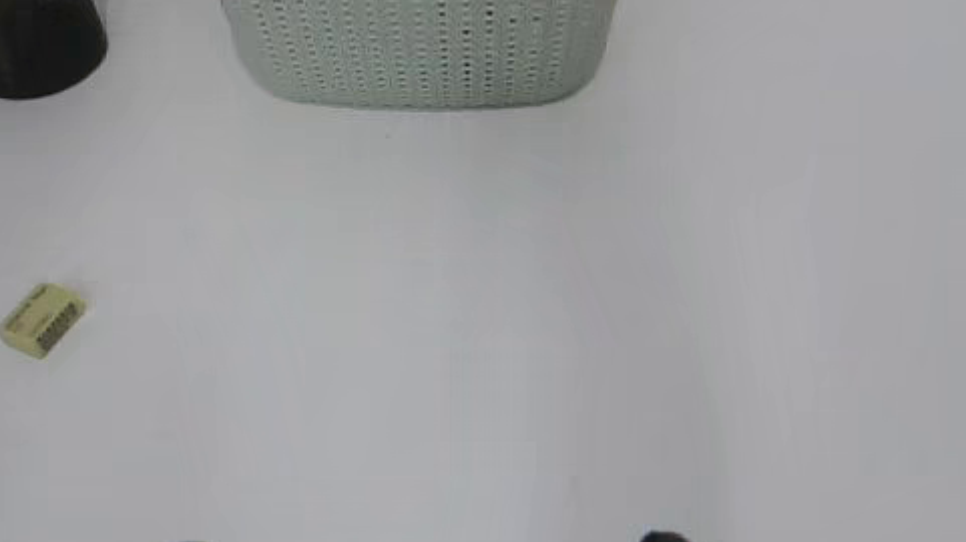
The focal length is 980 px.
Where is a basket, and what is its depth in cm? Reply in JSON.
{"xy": [342, 33], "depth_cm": 46.1}
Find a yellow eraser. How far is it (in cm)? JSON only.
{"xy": [53, 308], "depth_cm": 42.4}
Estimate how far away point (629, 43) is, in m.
0.514
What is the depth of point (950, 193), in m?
0.437
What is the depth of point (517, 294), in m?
0.424
